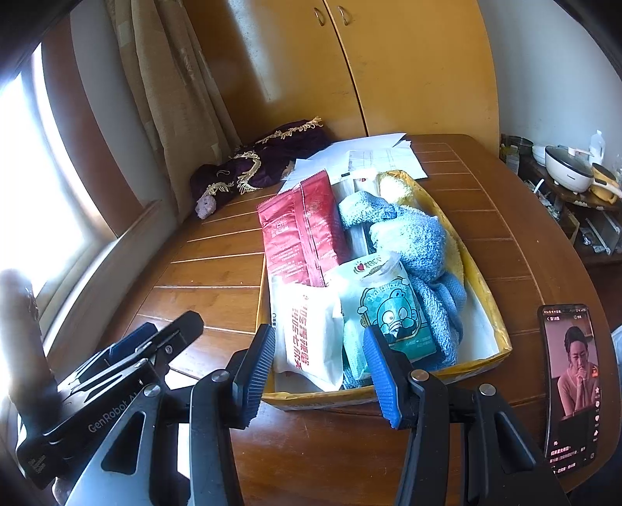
Question: what is distance between the point at (x=398, y=105) and the red packet at (x=301, y=234)
Answer: around 57.0 cm

Question: am i right that the point at (x=259, y=177) is further from camera than the red packet at (x=301, y=234)
Answer: yes

Question: Which lies at the greater depth: the point at (x=123, y=340) or the point at (x=428, y=162)?
Answer: the point at (x=428, y=162)

